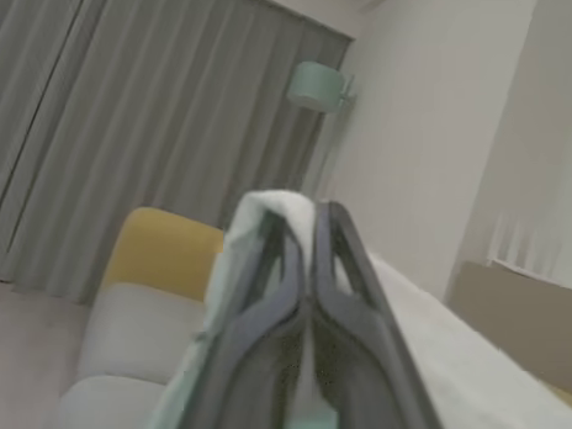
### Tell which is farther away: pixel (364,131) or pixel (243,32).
pixel (243,32)

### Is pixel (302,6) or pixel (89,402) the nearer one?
The closer one is pixel (89,402).

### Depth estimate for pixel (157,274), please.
Maybe 2.70 meters.

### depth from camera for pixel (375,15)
I'd say 3.46 meters.

